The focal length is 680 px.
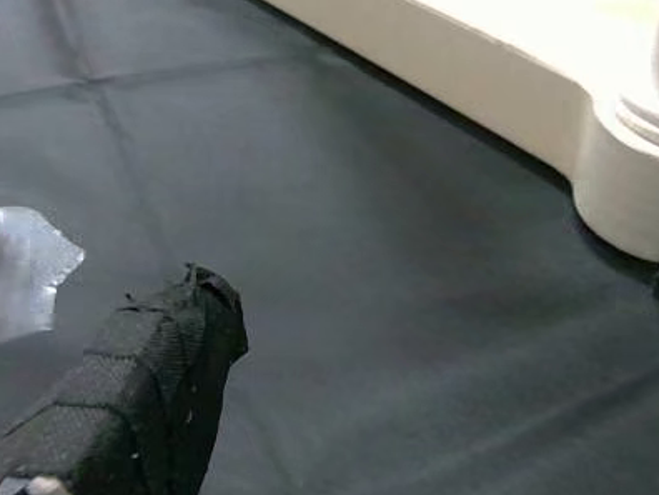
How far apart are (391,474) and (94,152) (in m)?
0.148

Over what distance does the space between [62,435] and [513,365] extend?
0.409ft

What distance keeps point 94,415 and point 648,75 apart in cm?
17.5

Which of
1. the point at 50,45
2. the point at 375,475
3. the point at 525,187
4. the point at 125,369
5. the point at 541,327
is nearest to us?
the point at 125,369

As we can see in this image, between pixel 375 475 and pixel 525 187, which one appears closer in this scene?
pixel 375 475

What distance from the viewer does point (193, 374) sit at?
0.283 ft

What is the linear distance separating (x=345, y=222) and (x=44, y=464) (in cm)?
15.1

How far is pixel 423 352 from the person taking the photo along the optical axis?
0.170 metres

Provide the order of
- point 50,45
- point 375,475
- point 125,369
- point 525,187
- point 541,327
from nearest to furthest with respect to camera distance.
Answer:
point 125,369 → point 375,475 → point 541,327 → point 525,187 → point 50,45

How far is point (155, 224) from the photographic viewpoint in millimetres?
203

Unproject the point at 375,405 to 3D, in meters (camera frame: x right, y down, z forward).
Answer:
(0.011, 0.037, 0.157)

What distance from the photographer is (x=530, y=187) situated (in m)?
0.227

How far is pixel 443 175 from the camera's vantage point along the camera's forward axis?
0.230 metres

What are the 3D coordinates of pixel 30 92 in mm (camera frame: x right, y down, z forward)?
(-109, -57, 258)

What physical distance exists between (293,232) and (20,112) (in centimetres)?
11.4

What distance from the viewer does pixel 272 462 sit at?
0.473 ft

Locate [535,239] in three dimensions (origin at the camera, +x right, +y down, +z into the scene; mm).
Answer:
(64, -3, 206)

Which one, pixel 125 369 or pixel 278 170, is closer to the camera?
pixel 125 369

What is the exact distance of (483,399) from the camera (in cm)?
16.0

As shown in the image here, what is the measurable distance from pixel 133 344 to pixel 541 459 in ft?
0.343

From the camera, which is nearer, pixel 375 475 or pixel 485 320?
pixel 375 475

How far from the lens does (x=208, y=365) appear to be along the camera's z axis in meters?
0.091

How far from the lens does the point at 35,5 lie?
32.3cm
